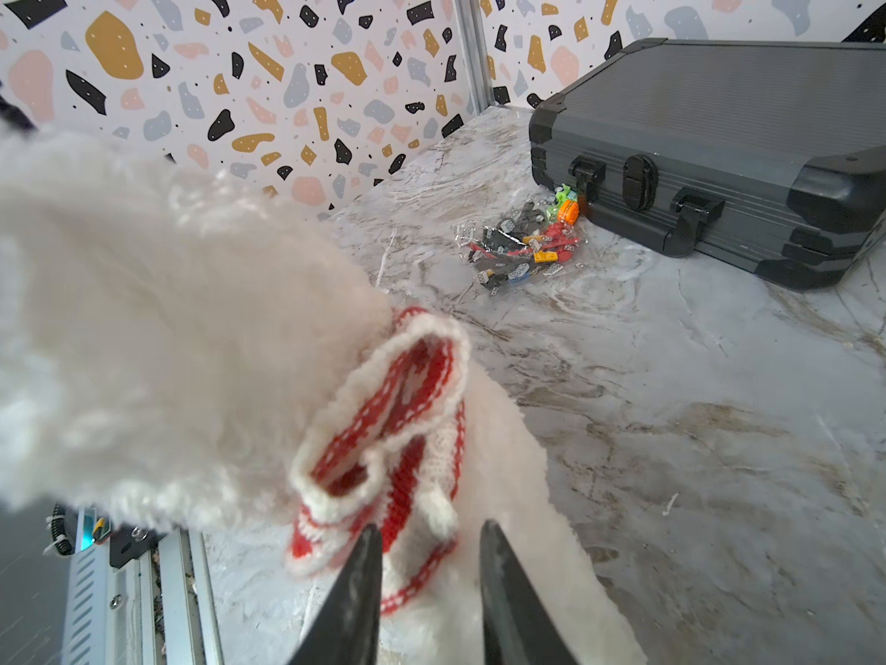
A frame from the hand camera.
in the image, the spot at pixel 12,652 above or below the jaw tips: below
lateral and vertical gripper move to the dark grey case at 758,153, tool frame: 0.257 metres right / 0.070 metres up
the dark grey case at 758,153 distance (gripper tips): 0.365 metres
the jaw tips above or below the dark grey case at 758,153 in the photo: below
